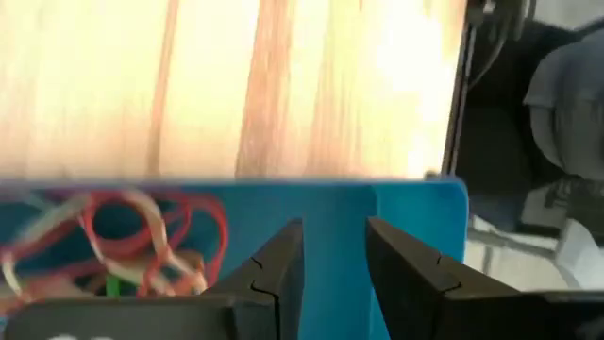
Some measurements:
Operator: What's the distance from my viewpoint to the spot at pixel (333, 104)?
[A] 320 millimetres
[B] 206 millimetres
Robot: B
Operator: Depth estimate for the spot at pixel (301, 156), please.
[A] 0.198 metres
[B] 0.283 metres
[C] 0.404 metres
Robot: A
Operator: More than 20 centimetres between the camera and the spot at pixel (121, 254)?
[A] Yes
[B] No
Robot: B
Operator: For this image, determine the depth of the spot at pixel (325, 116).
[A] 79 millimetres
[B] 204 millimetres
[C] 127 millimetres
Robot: B
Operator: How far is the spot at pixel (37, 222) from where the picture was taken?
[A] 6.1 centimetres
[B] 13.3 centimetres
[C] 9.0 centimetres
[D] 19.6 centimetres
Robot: B
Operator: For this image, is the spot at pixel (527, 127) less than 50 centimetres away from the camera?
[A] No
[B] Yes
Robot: A
